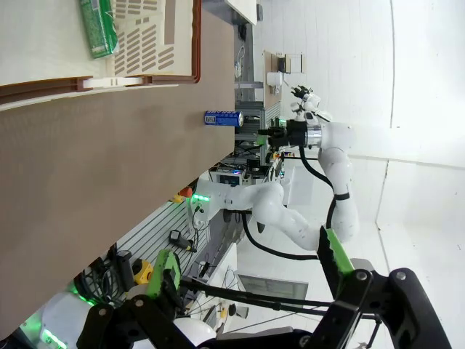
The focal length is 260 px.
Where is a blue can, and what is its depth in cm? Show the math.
Pixel: (223, 118)
Edges: (204, 118), (242, 119)
Size in pixels = √((242 - 204)² + (119 - 118)²) = 38 px
Actual size ≈ 13.6 cm
Distance = focal length · actual size / size in pixels = 260 · 13.6 / 38 = 93.1 cm
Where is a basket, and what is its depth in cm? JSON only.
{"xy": [109, 80], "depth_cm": 22.3}
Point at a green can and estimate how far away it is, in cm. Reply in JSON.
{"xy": [98, 25], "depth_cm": 35.1}
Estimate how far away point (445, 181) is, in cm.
381.0
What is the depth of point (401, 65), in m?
3.44
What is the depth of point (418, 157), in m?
3.90
